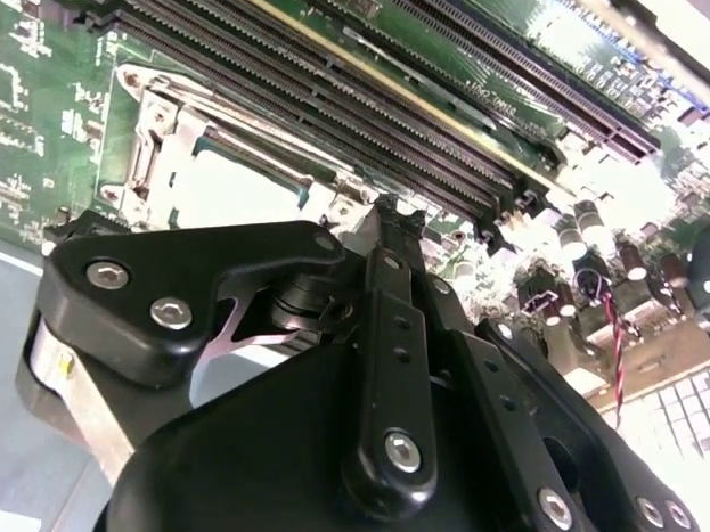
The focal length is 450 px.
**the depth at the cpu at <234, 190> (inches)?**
6.4 in

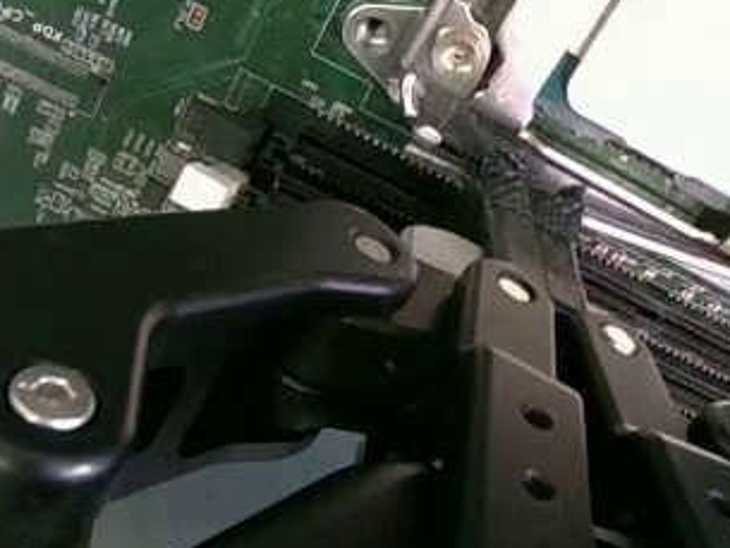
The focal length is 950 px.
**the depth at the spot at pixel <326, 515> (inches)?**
3.1 in

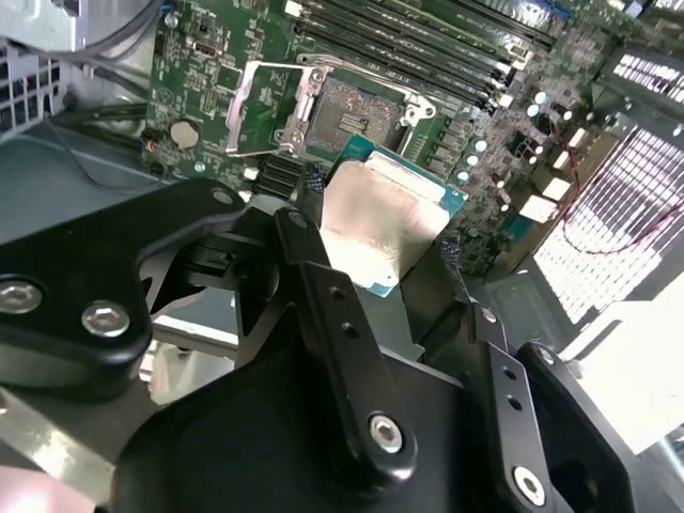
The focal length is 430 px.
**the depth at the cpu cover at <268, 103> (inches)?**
11.8 in

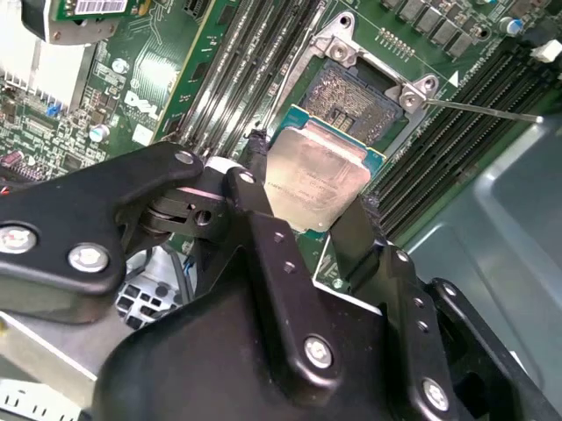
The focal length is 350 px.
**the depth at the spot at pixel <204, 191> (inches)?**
4.0 in

